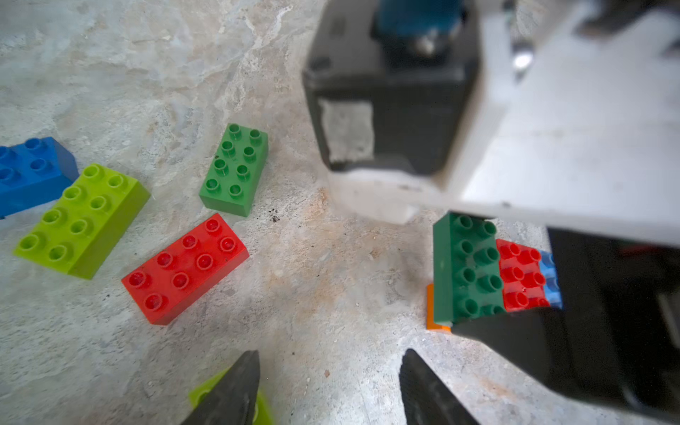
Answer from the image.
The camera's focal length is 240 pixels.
Lateral offset, tool tip to the dark green brick at column 468, row 284? Measure in m. Answer in a sentence.
Answer: To be in line with the dark green brick at column 468, row 284, the fingertips should slide 0.071 m right.
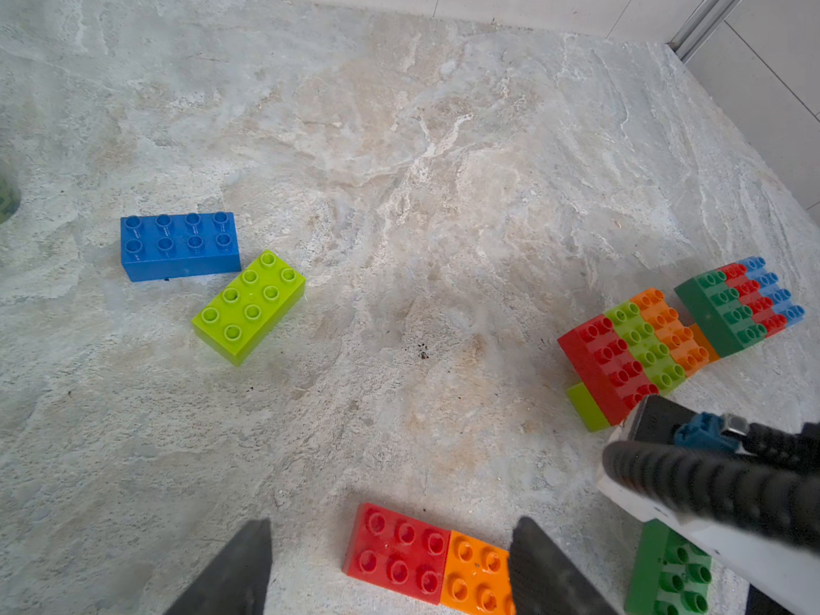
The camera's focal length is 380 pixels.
Lateral offset, tool tip to the lime brick at column 245, row 311? Measure in m. Answer in a sentence.
Answer: To be in line with the lime brick at column 245, row 311, the fingertips should slide 0.082 m left.
